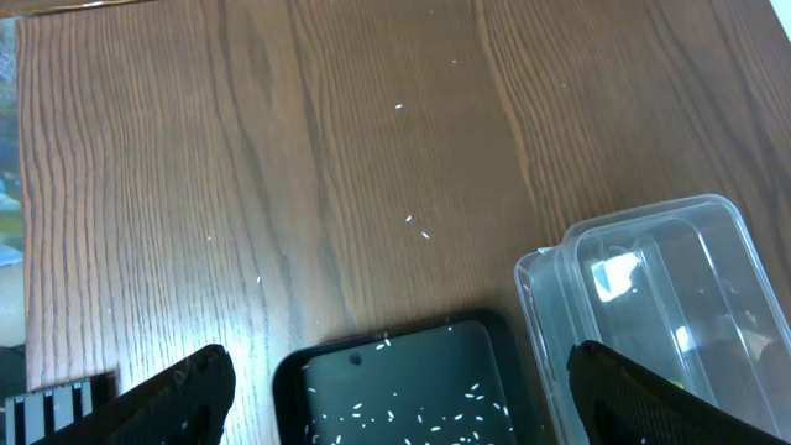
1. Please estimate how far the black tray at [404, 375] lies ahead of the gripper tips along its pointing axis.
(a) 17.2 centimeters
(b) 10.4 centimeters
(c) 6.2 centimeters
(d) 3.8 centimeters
(a)
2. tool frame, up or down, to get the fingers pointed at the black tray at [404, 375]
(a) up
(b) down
(b)
